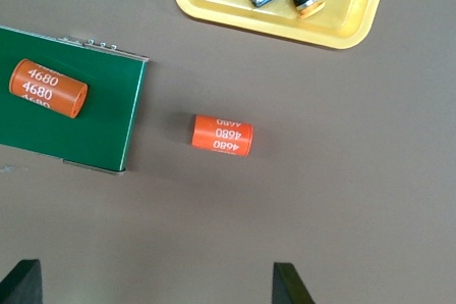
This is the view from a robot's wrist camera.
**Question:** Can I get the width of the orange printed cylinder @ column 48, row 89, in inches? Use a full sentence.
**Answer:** The orange printed cylinder @ column 48, row 89 is roughly 1.7 in across.

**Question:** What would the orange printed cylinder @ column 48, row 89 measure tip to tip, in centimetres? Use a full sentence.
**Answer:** End to end, the orange printed cylinder @ column 48, row 89 spans about 9.3 cm.

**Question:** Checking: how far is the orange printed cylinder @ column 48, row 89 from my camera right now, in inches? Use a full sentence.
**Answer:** The estimated depth of the orange printed cylinder @ column 48, row 89 from the camera is 18.9 in.

